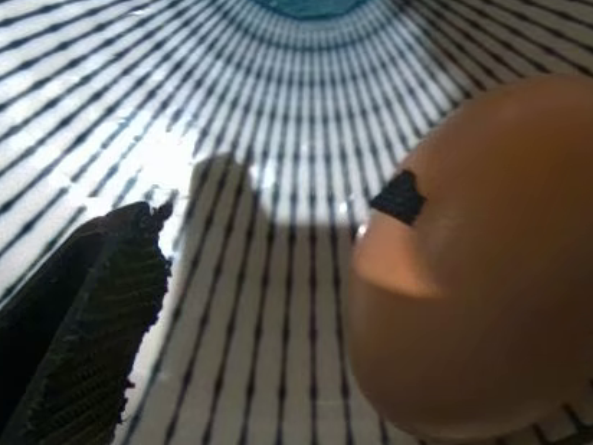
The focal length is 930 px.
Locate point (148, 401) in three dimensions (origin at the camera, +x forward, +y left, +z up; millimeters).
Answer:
(152, 23, -29)

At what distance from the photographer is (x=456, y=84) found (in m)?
0.16

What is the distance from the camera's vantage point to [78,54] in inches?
6.21

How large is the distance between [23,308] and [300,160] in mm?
68

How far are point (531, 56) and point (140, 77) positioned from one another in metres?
0.06

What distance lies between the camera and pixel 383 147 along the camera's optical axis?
6.25 inches

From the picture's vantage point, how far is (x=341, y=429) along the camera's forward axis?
0.493 feet

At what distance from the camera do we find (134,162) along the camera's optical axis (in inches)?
6.29

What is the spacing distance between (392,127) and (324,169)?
0.01 metres

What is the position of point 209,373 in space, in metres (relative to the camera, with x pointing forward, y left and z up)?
(0.156, 0.014, -0.025)

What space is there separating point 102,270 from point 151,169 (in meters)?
0.05

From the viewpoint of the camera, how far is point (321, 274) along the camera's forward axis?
162mm

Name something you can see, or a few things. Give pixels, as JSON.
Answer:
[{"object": "egg", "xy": [511, 267]}]

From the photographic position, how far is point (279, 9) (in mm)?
156

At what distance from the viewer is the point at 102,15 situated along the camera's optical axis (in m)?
0.16
